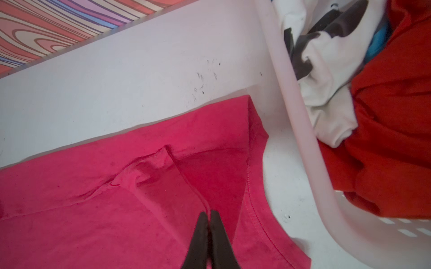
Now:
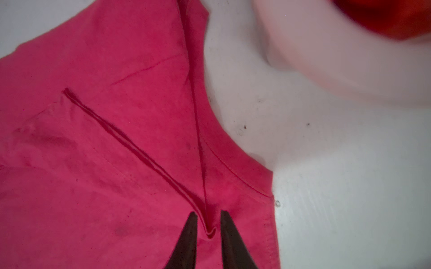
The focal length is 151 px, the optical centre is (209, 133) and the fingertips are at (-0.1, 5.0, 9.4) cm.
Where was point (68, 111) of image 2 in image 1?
[164, 158]
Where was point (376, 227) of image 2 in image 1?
out of view
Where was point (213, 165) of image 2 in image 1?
[263, 239]
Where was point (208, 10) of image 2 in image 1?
[268, 134]
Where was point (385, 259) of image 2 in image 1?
out of view
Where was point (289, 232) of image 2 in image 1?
out of view
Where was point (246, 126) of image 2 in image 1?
[290, 216]
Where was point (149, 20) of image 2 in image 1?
[228, 124]
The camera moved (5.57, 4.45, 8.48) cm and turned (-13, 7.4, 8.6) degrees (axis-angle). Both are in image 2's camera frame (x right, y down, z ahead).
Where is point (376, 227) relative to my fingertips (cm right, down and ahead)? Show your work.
Match in image 1: out of view, so can't triangulate
Estimated depth: about 13.1 cm
Right of the camera: about 14.6 cm
Down from the camera: about 7.7 cm
Offset = (right, down, depth) - fingertips = (14.6, 7.7, 13.1) - (-0.1, 5.0, 9.4) = (14.7, 2.7, 3.7) cm
If I closed now, would that point be between the fingertips? no
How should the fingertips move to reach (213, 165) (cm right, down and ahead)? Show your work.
Match in image 1: (263, 239)
Lens distortion: small
Corrected for the turn = (263, 239) rotated by (13, -7.4, -8.6) degrees = (248, 185)
Shift in x = 248 - 213 = 35 px
Pixels from centre = 248 - 209 = 39 px
Depth = (focal length * move right - pixels from centre * move ahead) / shift = (151 * 5.57 - 39 * 8.48) / 35 = (841.07 - 330.72) / 35 = 510.35 / 35 = 14.6 cm
Right of the camera: about 0.4 cm
Down from the camera: about 2.9 cm
Offset = (right, down, depth) - fingertips = (0.4, 2.9, 14.6) - (-0.1, 5.0, 9.4) = (0.5, -2.1, 5.2) cm
If I closed now, would that point be between the fingertips? no
